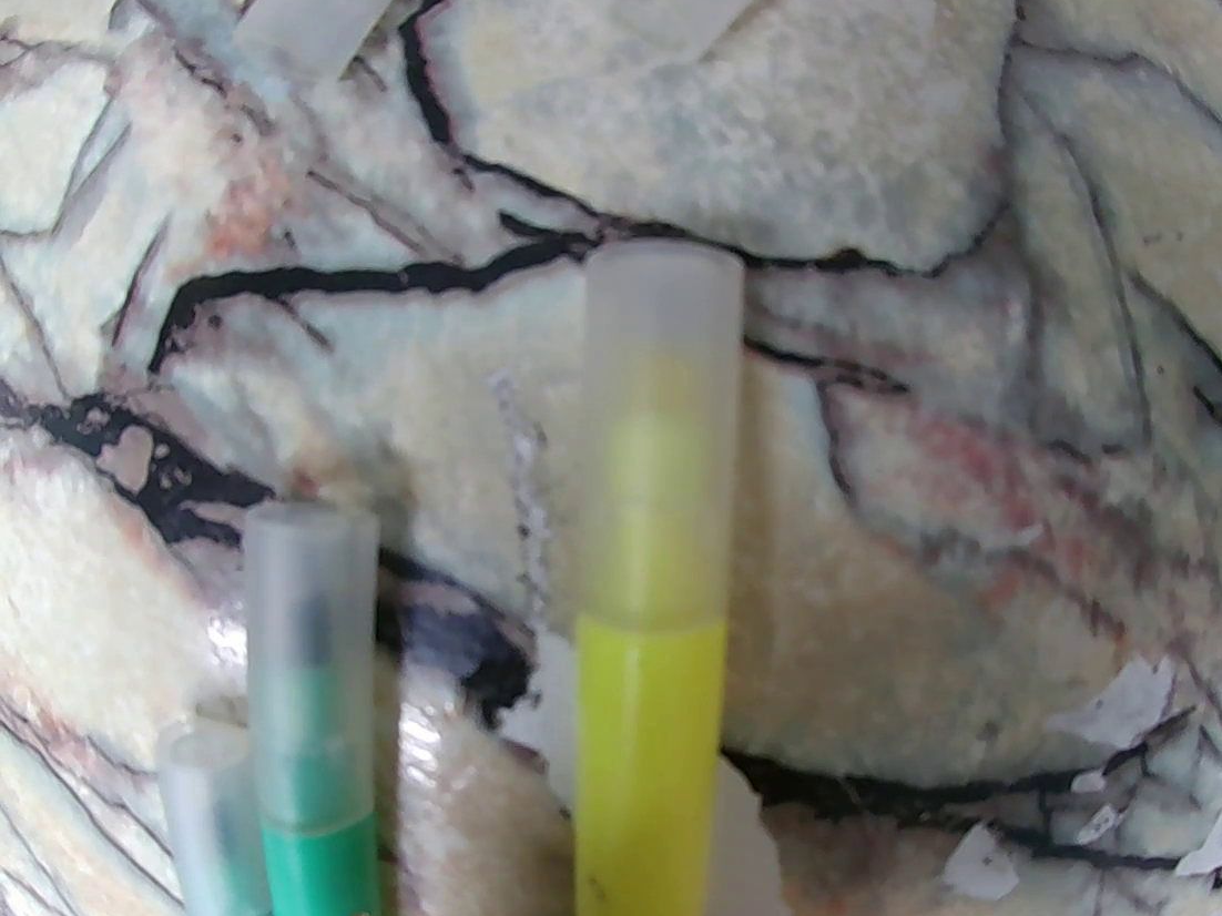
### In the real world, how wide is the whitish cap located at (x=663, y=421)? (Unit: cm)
1.5 cm

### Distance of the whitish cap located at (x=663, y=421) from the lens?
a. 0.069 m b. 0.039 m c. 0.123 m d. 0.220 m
a. 0.069 m

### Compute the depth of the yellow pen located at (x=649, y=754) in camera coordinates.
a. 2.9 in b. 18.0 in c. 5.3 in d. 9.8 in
a. 2.9 in

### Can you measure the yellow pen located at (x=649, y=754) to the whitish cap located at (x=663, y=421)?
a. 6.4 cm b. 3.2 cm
b. 3.2 cm

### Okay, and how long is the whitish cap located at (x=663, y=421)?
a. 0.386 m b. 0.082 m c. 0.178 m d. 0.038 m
d. 0.038 m

